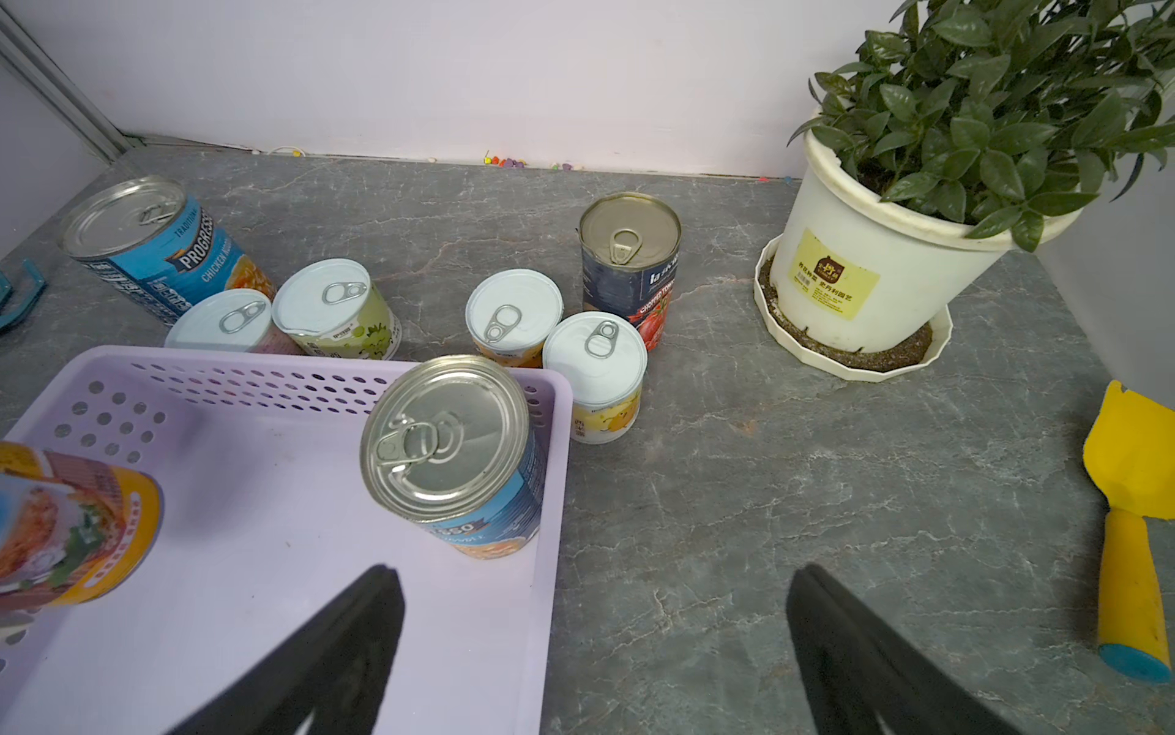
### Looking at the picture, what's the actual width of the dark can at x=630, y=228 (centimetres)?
6.8 cm

